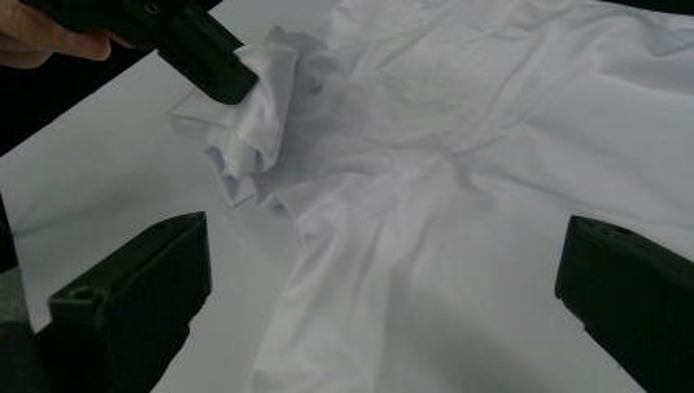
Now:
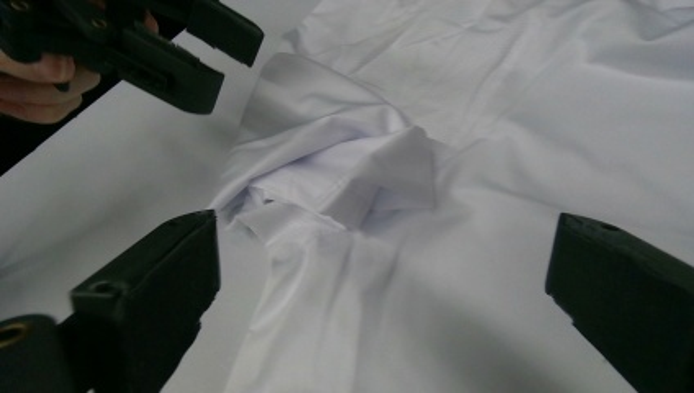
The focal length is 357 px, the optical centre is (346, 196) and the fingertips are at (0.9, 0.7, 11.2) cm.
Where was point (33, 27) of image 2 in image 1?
[89, 5]
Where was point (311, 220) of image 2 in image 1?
[343, 196]
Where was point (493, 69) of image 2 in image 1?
[514, 73]
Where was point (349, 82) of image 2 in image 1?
[375, 76]
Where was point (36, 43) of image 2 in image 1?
[88, 19]
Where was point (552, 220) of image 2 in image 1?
[564, 209]
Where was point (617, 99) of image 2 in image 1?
[628, 107]
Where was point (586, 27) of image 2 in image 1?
[602, 40]
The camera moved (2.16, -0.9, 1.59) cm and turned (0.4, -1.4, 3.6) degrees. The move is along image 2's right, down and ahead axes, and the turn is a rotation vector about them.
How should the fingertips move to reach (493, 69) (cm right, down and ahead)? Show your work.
Match in image 1: (514, 73)
Lens distortion: small
With the camera's turn undone = (514, 73) rotated by (-0.4, 1.4, -3.6) degrees = (516, 64)
Shift in x = 516 - 493 = 23 px
Pixels from centre = 516 - 346 = 170 px
Depth = (focal length * move right - pixels from centre * move ahead) / shift = (357 * 2.16 - 170 * 1.59) / 23 = (771.12 - 270.3) / 23 = 500.82 / 23 = 21.8 cm
Right of the camera = (x - centre x) * depth / focal length = (493 - 346) * 21.8 / 357 = 9.0 cm
Down from the camera = (y - centre y) * depth / focal length = (69 - 196) * 21.8 / 357 = -7.8 cm
From the fingertips = (right, down, depth) - fingertips = (9.0, -7.8, 21.8) - (0.9, 0.7, 11.2) = (8.1, -8.5, 10.6) cm
Between the fingers? no
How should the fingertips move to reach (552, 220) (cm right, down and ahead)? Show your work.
Match in image 1: (564, 209)
Lens distortion: small
With the camera's turn undone = (564, 209) rotated by (-0.4, 1.4, -3.6) degrees = (577, 198)
Shift in x = 577 - 552 = 25 px
Pixels from centre = 577 - 346 = 231 px
Depth = (focal length * move right - pixels from centre * move ahead) / shift = (357 * 2.16 - 231 * 1.59) / 25 = (771.12 - 367.29) / 25 = 403.83 / 25 = 16.2 cm
Right of the camera = (x - centre x) * depth / focal length = (552 - 346) * 16.2 / 357 = 9.3 cm
Down from the camera = (y - centre y) * depth / focal length = (220 - 196) * 16.2 / 357 = 1.1 cm
From the fingertips = (right, down, depth) - fingertips = (9.3, 1.1, 16.2) - (0.9, 0.7, 11.2) = (8.4, 0.4, 5.0) cm
Between the fingers? no
